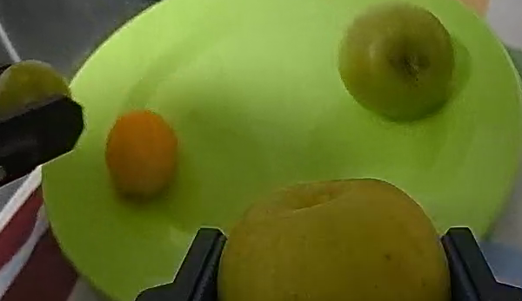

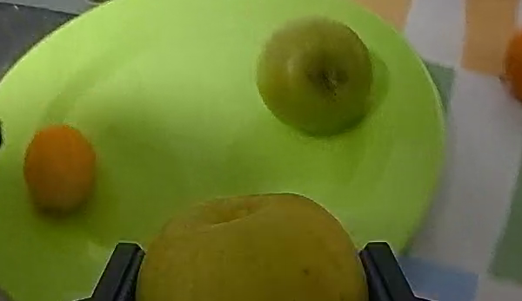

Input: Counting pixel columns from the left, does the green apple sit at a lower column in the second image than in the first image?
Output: yes
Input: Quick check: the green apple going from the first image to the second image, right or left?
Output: left
